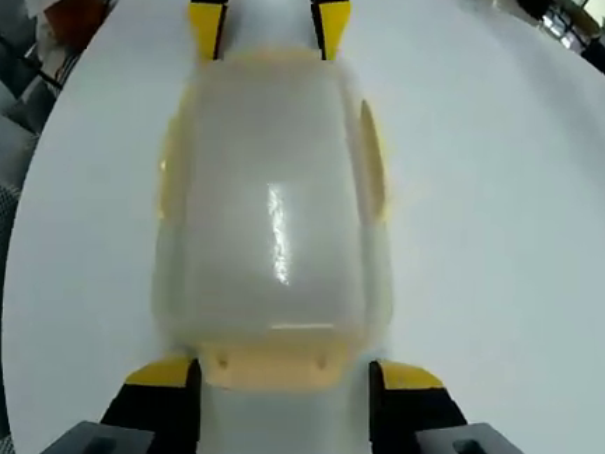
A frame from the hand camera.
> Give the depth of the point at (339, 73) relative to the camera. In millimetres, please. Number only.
193
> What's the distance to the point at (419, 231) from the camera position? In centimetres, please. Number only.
15.4
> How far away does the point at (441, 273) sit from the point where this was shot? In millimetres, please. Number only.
147
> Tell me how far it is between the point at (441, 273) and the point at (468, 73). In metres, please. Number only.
0.197
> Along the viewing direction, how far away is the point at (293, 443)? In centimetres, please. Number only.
11.1
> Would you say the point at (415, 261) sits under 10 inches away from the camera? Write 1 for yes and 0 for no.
1
